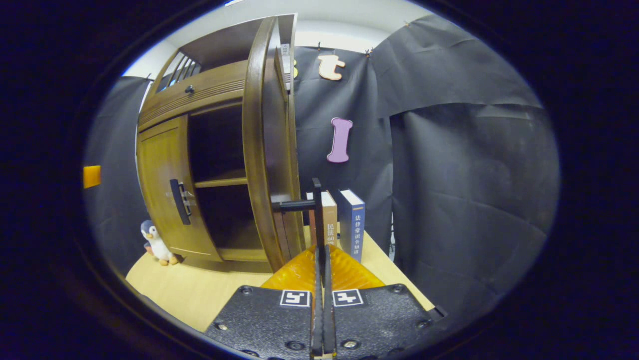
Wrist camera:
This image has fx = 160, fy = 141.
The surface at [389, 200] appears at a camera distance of 107.2 cm.
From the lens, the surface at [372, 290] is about 6.0 cm away.
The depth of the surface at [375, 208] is 109.7 cm.
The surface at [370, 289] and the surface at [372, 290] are 0.1 cm apart.
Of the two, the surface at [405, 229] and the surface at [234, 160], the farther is the surface at [405, 229].
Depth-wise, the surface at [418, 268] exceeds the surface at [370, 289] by 55.4 cm.
